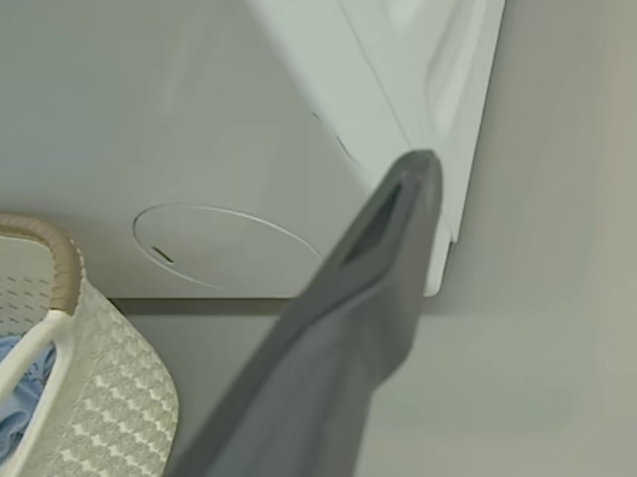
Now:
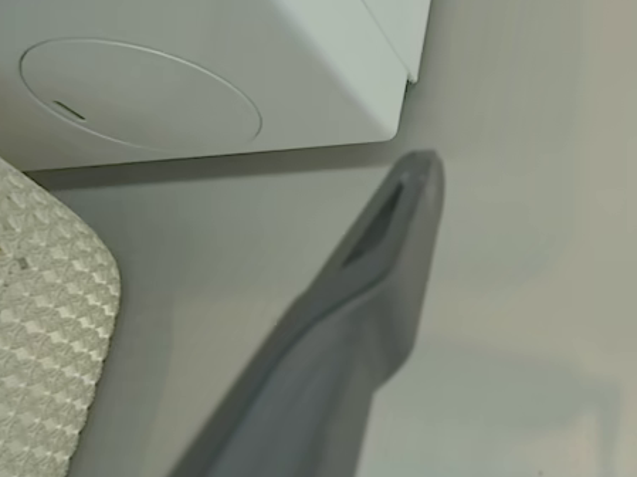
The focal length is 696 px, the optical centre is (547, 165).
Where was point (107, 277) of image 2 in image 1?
[171, 404]
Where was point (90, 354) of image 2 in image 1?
[152, 475]
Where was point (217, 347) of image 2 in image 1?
hidden
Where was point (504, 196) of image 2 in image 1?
[529, 350]
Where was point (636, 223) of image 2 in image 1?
out of view
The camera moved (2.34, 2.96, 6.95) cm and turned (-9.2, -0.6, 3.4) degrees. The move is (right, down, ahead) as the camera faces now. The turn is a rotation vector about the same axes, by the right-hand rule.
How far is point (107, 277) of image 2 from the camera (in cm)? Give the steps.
In image 1: (171, 404)
Lens distortion: small
Without the rotation = (171, 404) rotated by (9.2, 0.6, -3.4) degrees = (207, 304)
Parallax in x = 207 − 107 = 100 px
Pixels from centre = 207 − 547 = -340 px
Depth = (focal length × move right − pixels from centre × move ahead) ÷ parallax = (696 × 2.34 − (-340) × 6.95) ÷ 100 = (1628.64 − (-2363)) ÷ 100 = 3991.64 ÷ 100 = 39.9 cm
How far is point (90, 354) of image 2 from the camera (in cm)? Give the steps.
In image 1: (152, 475)
Lens distortion: small
Without the rotation = (152, 475) rotated by (9.2, 0.6, -3.4) degrees = (198, 368)
Parallax in x = 198 − 90 = 108 px
Pixels from centre = 198 − 547 = -349 px
Depth = (focal length × move right − pixels from centre × move ahead) ÷ parallax = (696 × 2.34 − (-349) × 6.95) ÷ 108 = (1628.64 − (-2425.55)) ÷ 108 = 4054.19 ÷ 108 = 37.5 cm
